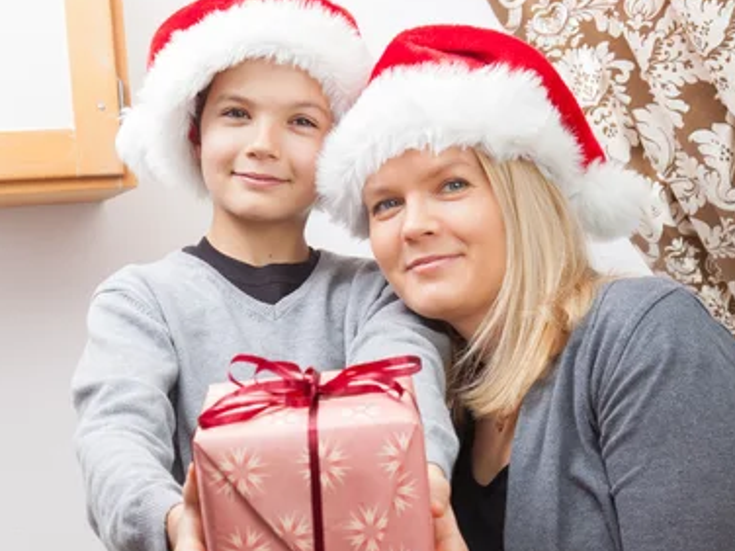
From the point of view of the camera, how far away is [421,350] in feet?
4.32

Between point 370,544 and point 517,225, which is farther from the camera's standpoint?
point 517,225

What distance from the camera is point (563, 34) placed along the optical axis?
1.77 metres

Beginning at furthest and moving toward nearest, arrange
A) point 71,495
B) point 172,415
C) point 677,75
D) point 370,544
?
point 71,495 → point 677,75 → point 172,415 → point 370,544

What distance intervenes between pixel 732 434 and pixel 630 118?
670 millimetres

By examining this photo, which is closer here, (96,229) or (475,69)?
(475,69)

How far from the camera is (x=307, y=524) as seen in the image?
0.93 meters

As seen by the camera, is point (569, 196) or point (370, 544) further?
point (569, 196)

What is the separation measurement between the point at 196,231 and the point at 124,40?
377 mm

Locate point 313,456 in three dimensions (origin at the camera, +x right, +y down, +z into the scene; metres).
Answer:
(-0.04, 0.12, 0.92)

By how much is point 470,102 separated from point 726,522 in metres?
0.46

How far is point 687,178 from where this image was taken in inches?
70.0

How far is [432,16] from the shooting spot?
7.72ft

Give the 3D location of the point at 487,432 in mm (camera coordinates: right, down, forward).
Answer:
(124, 163, 1399)

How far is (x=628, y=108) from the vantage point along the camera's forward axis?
178 centimetres

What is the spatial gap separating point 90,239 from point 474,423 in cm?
97

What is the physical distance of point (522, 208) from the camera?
4.45 feet

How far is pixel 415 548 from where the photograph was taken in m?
0.94

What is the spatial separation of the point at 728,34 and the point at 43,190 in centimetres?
99

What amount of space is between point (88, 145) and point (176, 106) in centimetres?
54

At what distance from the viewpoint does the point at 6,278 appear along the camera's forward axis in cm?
215

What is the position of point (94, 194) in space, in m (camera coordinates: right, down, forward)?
(-0.42, -0.13, 2.07)

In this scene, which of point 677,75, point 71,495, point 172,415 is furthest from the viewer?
point 71,495
